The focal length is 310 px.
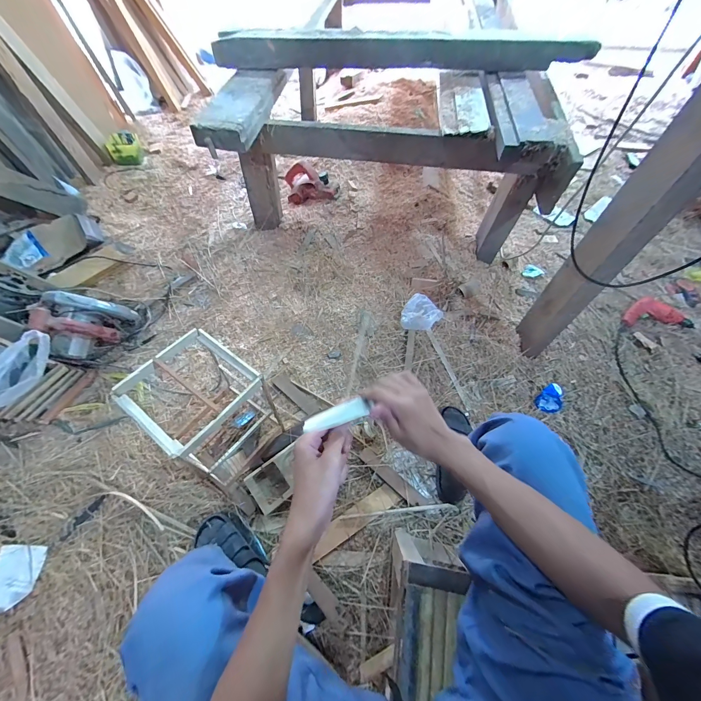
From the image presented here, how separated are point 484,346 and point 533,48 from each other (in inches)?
38.73

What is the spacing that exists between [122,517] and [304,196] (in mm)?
1319

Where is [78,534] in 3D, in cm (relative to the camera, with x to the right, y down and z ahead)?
(-70.0, 47.4, 79.6)

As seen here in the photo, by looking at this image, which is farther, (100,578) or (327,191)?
(327,191)

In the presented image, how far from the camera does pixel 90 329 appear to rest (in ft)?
3.021

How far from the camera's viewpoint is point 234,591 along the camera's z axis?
1.193 ft

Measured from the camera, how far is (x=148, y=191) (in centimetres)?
148.1

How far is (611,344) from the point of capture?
3.744ft

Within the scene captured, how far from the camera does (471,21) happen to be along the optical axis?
5.857 feet

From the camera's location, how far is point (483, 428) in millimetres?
502

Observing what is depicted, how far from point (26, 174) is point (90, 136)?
0.325m

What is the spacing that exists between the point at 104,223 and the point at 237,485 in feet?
4.221

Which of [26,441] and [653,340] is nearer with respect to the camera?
[26,441]

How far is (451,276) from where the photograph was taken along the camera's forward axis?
1.252 meters

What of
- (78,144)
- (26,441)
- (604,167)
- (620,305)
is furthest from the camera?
(604,167)

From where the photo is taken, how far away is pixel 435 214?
53.36 inches

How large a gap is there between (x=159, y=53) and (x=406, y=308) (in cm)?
216.8

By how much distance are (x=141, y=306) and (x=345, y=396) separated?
2.665 ft

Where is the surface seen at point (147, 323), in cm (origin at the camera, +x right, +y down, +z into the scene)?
(-73.2, -9.8, 111.6)

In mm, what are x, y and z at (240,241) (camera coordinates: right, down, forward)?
(-479, -475, 1344)

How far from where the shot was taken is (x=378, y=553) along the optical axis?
78.9 centimetres

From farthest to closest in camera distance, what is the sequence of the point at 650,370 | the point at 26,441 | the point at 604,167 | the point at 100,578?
the point at 604,167 → the point at 650,370 → the point at 26,441 → the point at 100,578

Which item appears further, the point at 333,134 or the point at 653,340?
the point at 653,340
